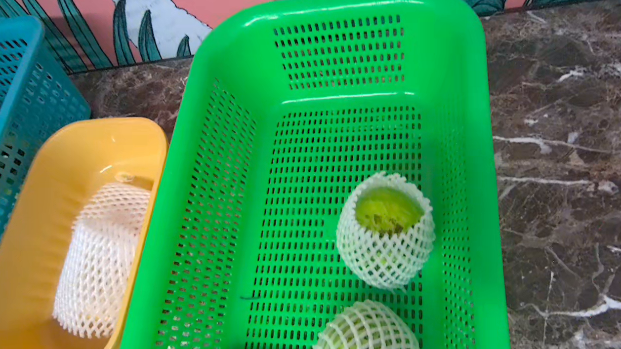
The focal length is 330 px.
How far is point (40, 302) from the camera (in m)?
0.358
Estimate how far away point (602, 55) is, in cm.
35.7
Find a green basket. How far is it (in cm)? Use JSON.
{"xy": [344, 6], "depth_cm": 31.1}
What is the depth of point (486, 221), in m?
0.224
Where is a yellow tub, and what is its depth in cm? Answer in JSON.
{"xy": [9, 288], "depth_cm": 33.2}
